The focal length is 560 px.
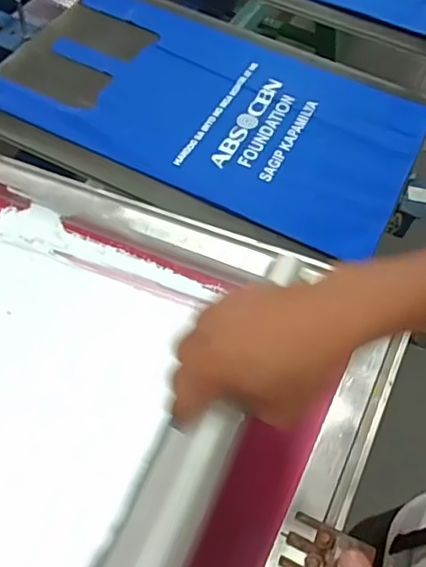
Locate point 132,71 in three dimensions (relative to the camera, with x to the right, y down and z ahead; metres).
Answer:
(-0.119, -0.316, 0.819)

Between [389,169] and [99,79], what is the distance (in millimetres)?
428

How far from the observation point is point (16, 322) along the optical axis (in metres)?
0.542

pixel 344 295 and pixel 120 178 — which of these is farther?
pixel 120 178

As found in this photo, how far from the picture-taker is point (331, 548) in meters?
0.378

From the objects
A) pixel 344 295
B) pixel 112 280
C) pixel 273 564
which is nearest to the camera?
pixel 344 295

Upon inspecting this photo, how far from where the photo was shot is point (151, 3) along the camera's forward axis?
907 mm

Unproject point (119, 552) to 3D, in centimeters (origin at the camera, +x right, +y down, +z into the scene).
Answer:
(-6.4, 18.2, 37.5)

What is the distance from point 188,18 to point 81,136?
1.027 ft

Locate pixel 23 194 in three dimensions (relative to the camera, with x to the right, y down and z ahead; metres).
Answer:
(-0.214, -0.100, 0.619)

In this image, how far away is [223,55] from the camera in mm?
854

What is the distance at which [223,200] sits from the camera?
27.60 inches

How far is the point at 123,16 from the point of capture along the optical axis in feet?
2.929

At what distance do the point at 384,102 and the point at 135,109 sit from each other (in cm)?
37.1

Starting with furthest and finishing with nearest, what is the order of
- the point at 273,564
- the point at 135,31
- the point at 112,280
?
1. the point at 135,31
2. the point at 112,280
3. the point at 273,564

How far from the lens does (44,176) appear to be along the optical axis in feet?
2.029

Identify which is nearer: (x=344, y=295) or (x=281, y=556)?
(x=344, y=295)

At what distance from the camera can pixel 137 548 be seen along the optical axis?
0.348 m

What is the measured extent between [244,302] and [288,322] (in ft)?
0.097

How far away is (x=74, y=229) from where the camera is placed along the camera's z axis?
603 mm

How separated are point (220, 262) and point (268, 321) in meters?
0.224

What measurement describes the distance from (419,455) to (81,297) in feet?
2.328

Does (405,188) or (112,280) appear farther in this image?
(405,188)
